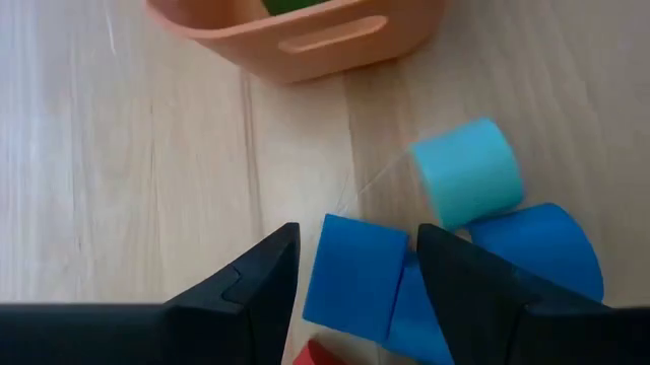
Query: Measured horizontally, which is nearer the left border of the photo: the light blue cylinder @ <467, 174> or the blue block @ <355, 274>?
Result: The blue block
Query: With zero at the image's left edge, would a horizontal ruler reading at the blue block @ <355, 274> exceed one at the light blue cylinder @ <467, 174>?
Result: No
